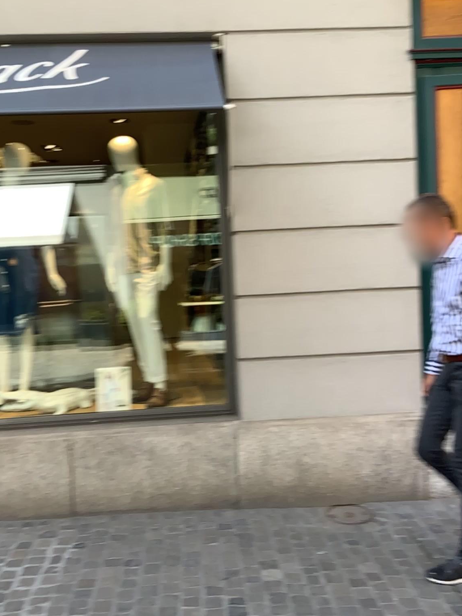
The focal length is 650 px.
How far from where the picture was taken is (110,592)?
3119 millimetres

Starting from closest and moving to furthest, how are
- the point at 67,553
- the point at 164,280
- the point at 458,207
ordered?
1. the point at 67,553
2. the point at 458,207
3. the point at 164,280

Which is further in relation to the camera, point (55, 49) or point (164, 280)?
point (164, 280)

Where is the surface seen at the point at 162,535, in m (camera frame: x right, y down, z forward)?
(-0.40, 1.30, 3.74)

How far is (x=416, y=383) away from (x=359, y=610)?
1.69 m

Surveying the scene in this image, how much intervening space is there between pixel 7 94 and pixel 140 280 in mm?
1530

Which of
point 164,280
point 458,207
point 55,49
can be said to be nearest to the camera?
point 55,49

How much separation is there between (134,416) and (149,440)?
0.59ft

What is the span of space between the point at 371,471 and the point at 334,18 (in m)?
2.86

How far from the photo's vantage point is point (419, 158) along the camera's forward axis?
4.12 m

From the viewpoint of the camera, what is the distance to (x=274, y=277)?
409 cm

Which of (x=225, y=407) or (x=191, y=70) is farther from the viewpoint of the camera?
(x=225, y=407)

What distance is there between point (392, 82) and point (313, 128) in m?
0.58

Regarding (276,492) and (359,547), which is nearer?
(359,547)

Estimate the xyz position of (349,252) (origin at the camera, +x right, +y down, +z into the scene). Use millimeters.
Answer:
(754, -350, 4110)

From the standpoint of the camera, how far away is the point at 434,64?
4.07 meters

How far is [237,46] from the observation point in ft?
13.1

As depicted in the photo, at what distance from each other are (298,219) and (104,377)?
1.71m

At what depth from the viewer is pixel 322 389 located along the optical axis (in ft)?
13.7

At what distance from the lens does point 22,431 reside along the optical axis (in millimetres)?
4050

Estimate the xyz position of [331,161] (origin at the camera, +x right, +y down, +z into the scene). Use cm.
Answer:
(63, -92, 406)

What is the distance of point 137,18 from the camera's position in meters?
3.92

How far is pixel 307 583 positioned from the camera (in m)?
3.17
